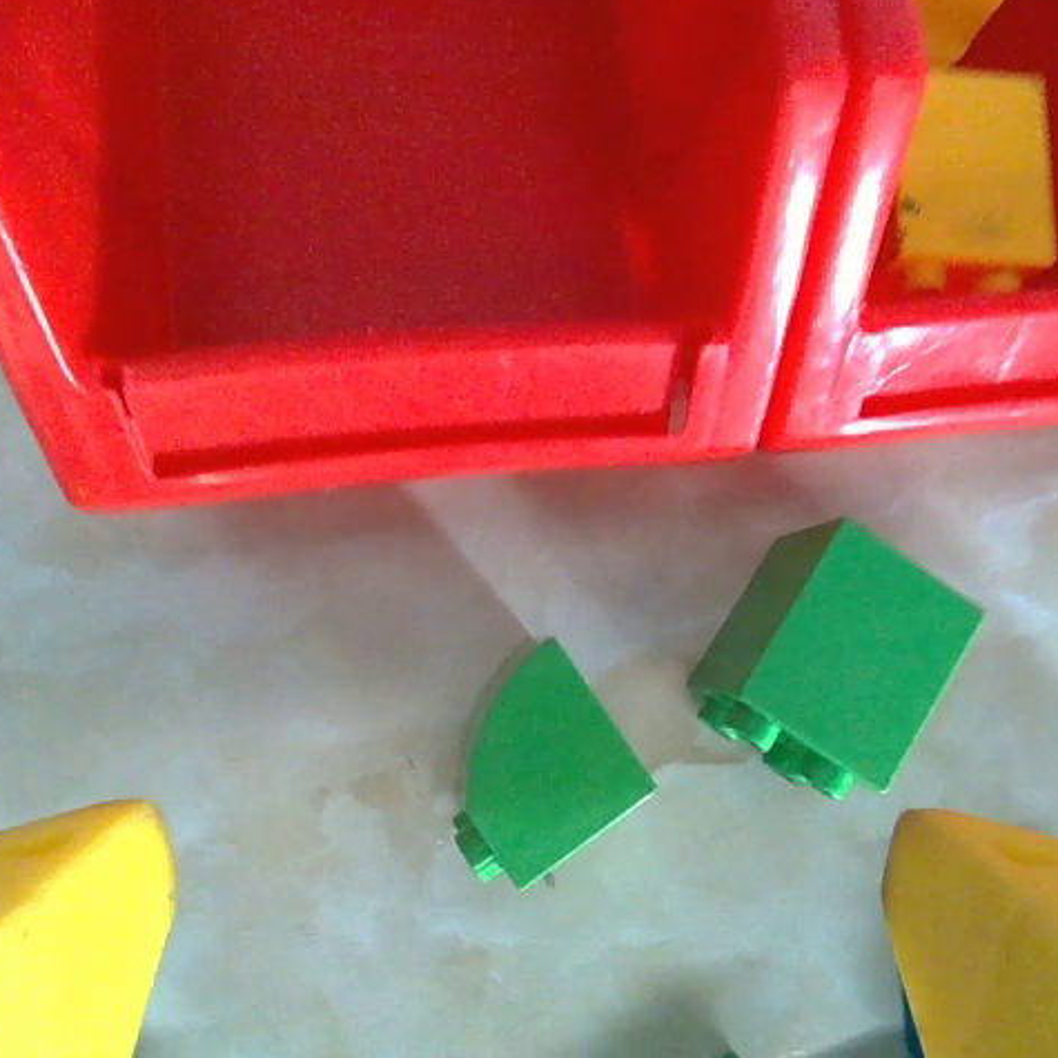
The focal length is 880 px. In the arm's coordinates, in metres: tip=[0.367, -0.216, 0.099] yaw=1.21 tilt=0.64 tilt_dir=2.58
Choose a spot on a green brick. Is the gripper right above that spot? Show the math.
Green brick: pixel (831, 662)
Spot straight below the gripper: (482, 790)
Offset right in the image ≈ 0.062 m
Offset up in the image ≈ 0.021 m
Image right, in the arm's axes = (cos(yaw), sin(yaw)) = (cos(1.21), sin(1.21)) = (0.353, 0.936)
Image up, in the arm's axes = (-sin(yaw), cos(yaw)) = (-0.936, 0.353)
Move = offset right × image right + offset up × image up = 0.062 × (0.353, 0.936) + 0.021 × (-0.936, 0.353) = (0.002, 0.065) m
New position = tip + move = (0.367, -0.216) + (0.002, 0.065) = (0.369, -0.151) m
Distance to move = √(0.002² + 0.065²) = 0.065 m
Lined up (within 0.02 m)? 0.065 ≥ 0.02, so no
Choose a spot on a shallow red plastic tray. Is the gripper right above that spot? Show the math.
Shallow red plastic tray: pixel (281, 239)
Spot straight below the gripper: (482, 790)
Offset right in the image ≈ -0.041 m
Offset up in the image ≈ 0.109 m
Image right, in the arm's axes = (cos(yaw), sin(yaw)) = (cos(1.21), sin(1.21)) = (0.353, 0.936)
Image up, in the arm's axes = (-sin(yaw), cos(yaw)) = (-0.936, 0.353)
Move = offset right × image right + offset up × image up = -0.041 × (0.353, 0.936) + 0.109 × (-0.936, 0.353) = (-0.116, 0.000) m
New position = tip + move = (0.367, -0.216) + (-0.116, 0.000) = (0.251, -0.216) m
Distance to move = √((-0.116)² + 0.000²) = 0.116 m
Lined up (within 0.02 m)? 0.116 ≥ 0.02, so no
